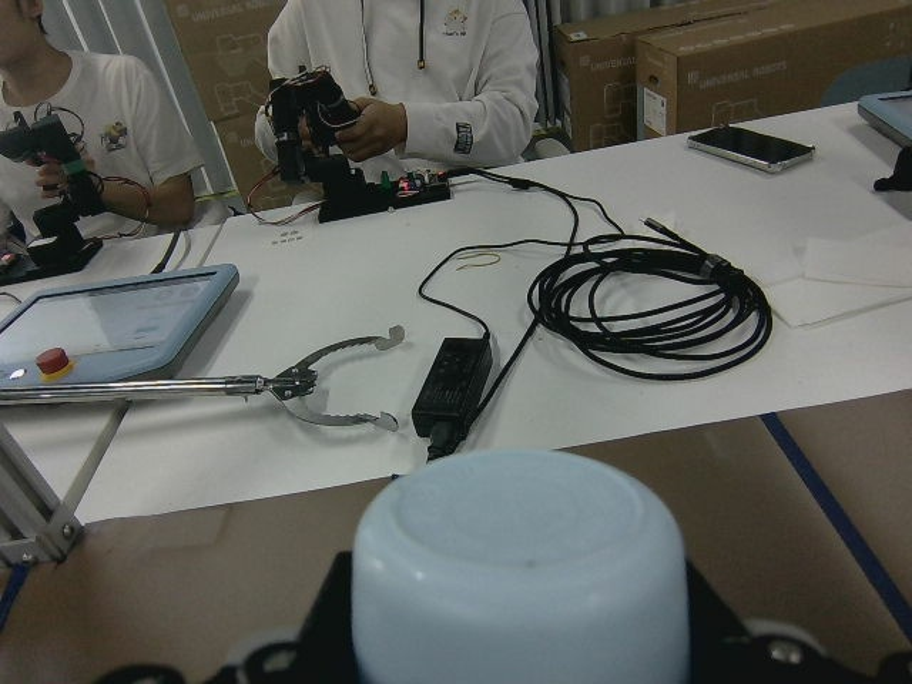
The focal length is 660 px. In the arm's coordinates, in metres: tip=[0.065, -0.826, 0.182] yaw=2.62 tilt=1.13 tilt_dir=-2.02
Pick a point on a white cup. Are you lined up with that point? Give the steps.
White cup: pixel (510, 566)
Spot straight below the gripper: (507, 580)
Gap right in the picture ≈ 0.004 m
Gap up in the picture ≈ -0.030 m, ignoring height (the point only appears above the landing spot because of the viewpoint)
Picture right, in the arm's axes = (cos(yaw), sin(yaw)) = (cos(2.62), sin(2.62)) = (-0.867, 0.498)
Picture up, in the arm's axes = (-sin(yaw), cos(yaw)) = (-0.498, -0.867)
Move = gap right × picture right + gap up × picture up = 0.004 × (-0.867, 0.498) + (-0.030) × (-0.498, -0.867) = (0.011, 0.028) m
New position = tip + move = (0.065, -0.826) + (0.011, 0.028) = (0.076, -0.798) m
Distance to move = √(0.011² + 0.028²) = 0.030 m
Lined up (within 0.02 m)? 0.030 ≥ 0.02, so no
